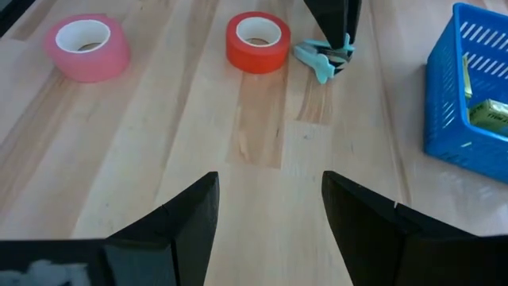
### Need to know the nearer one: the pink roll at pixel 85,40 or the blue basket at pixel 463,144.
The blue basket

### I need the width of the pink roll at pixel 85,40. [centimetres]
Approx. 6cm

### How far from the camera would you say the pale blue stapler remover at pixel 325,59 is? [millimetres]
Approx. 236mm

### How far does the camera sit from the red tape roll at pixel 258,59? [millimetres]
Approx. 233mm

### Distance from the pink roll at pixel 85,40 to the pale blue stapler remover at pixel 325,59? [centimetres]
Approx. 22cm

